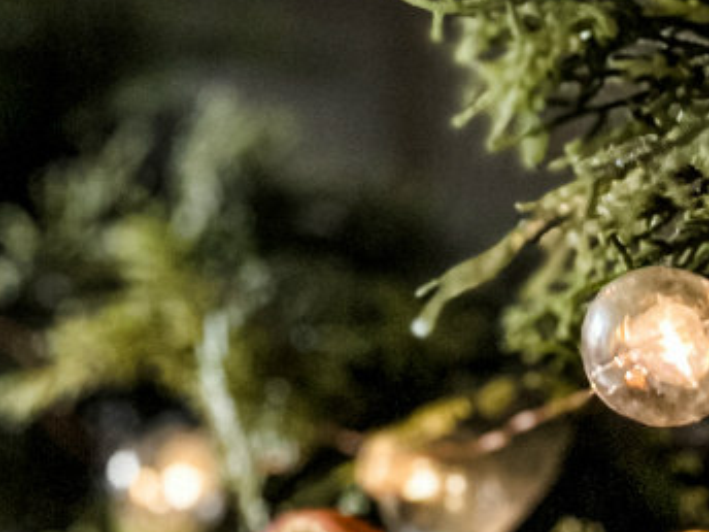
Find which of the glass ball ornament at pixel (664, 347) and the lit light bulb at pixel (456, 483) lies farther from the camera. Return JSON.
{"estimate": "lit light bulb"}
